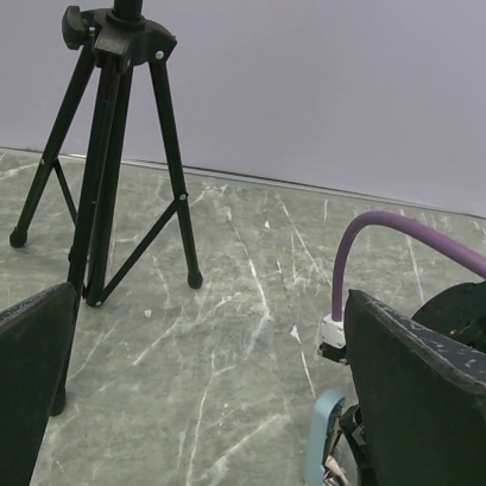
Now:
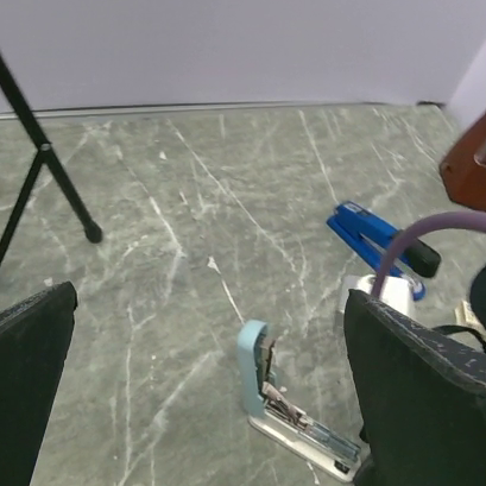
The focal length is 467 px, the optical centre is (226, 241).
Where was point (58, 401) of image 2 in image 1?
[135, 421]
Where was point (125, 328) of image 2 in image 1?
[206, 371]
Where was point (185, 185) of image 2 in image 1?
[283, 256]
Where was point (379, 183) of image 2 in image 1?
hidden
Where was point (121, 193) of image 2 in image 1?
[224, 249]
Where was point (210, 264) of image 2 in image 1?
[293, 333]
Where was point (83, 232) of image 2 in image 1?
[186, 276]
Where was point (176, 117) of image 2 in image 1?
[285, 192]
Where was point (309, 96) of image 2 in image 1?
[412, 198]
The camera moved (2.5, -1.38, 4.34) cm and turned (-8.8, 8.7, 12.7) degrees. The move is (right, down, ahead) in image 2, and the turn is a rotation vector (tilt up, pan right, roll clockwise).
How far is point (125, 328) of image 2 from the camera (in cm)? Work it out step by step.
Match in image 1: (206, 371)
Lens distortion: small
With the camera's turn undone = (206, 371) rotated by (8.8, -8.7, -12.7) degrees = (157, 307)
Disparity in x = 157 − 125 = 32 px
Pixels from centre = 157 − 226 = -69 px
Depth = (focal length × move right − pixels from centre × move ahead) ÷ disparity = (467 × 2.5 − (-69) × 4.34) ÷ 32 = (1167.5 − (-299.46)) ÷ 32 = 1466.96 ÷ 32 = 45.8 cm
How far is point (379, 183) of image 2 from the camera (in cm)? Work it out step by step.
Match in image 1: hidden, so can't triangulate
Depth by eye ≈ 70.9 cm
